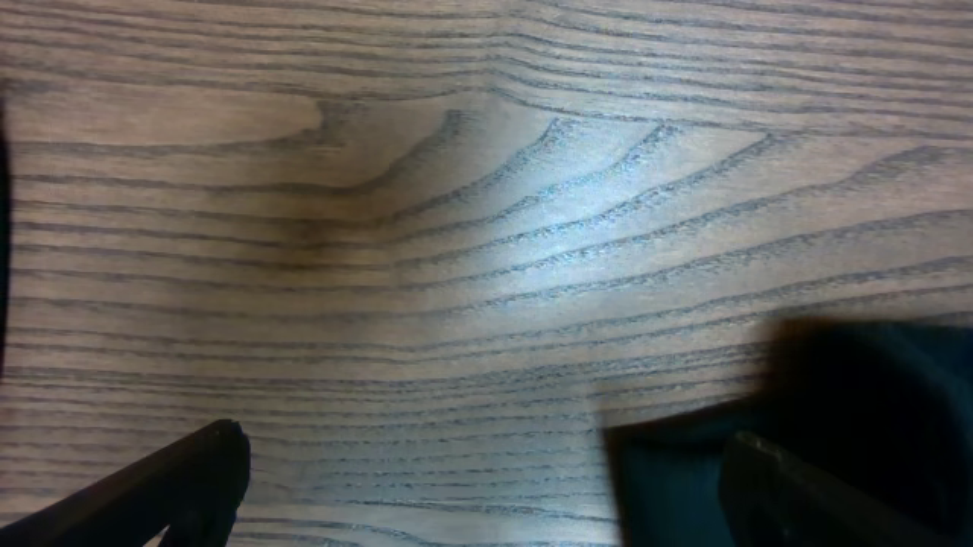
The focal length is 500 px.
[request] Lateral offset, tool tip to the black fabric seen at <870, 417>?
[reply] For the black fabric seen at <870, 417>: 4.8 inches right.
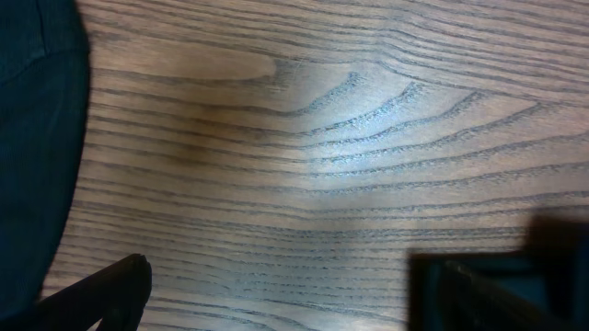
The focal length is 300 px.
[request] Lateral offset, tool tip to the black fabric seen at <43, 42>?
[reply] For the black fabric seen at <43, 42>: 4.3 inches left.
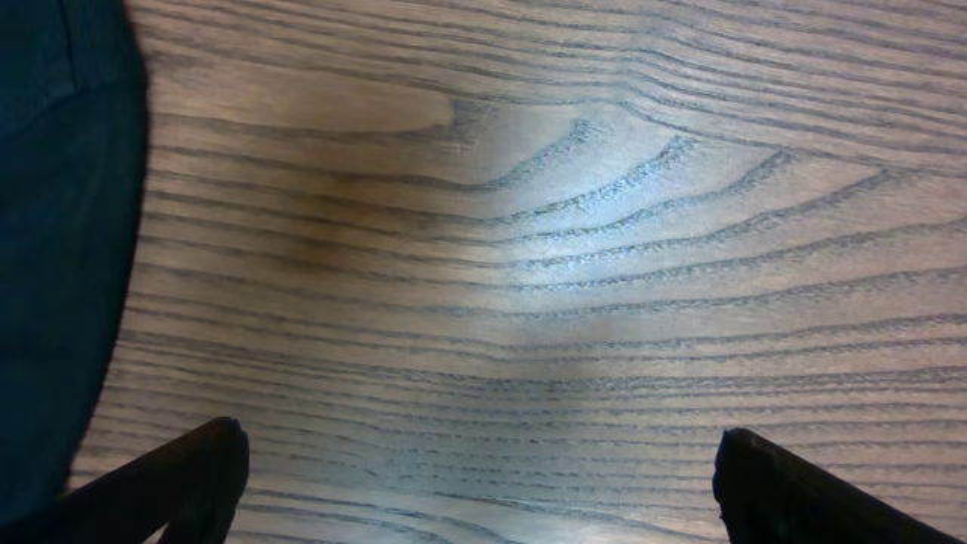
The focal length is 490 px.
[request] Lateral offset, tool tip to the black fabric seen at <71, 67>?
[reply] For the black fabric seen at <71, 67>: 4.3 inches left.
